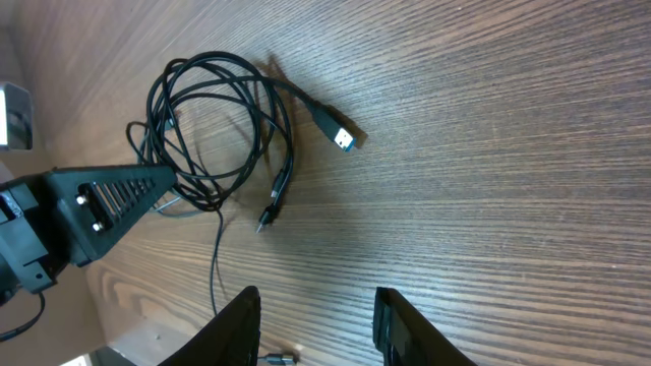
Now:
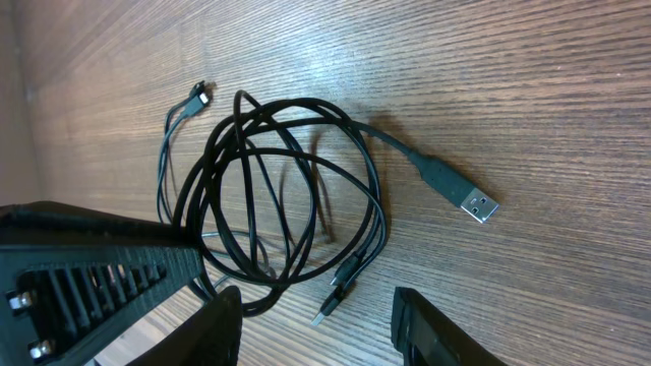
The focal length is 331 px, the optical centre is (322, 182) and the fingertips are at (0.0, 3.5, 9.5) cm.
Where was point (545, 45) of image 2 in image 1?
[397, 19]
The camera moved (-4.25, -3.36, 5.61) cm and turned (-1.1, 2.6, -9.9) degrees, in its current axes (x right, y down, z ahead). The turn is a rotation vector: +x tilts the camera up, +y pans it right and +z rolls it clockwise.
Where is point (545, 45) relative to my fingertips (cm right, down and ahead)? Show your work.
Match in image 1: (397, 19)
Lens distortion: small
With the camera's turn undone = (397, 19) rotated by (1.1, -2.6, 9.9) degrees = (409, 27)
Disparity in x = 409 - 545 = -136 px
Pixels from centre = 409 - 322 = 87 px
Depth = (focal length · move right - pixels from centre · move ahead) / disparity = (331 · (-4.25) - 87 · 5.61) / (-136) = (-1406.75 - 488.07) / (-136) = -1894.82 / (-136) = 13.9 cm
Right of the camera ≈ 9.5 cm
Down from the camera ≈ -5.9 cm
Offset = (right, down, depth) - fingertips = (9.5, -5.9, 13.9) - (0.0, 3.5, 9.5) = (9.5, -9.4, 4.4) cm
Is that point where the fingertips would close? no
